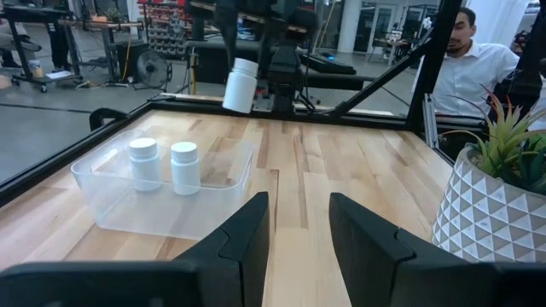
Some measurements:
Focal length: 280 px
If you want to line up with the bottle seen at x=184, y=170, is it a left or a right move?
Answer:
left
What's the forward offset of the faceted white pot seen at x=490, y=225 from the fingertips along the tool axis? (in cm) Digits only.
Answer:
14.2
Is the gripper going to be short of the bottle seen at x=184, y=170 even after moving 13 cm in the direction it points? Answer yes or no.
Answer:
yes
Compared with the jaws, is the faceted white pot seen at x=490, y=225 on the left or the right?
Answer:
right
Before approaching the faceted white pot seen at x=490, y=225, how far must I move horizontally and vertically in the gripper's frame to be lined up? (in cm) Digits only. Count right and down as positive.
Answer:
20.8, 10.6
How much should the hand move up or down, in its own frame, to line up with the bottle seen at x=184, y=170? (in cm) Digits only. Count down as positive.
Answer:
7.7
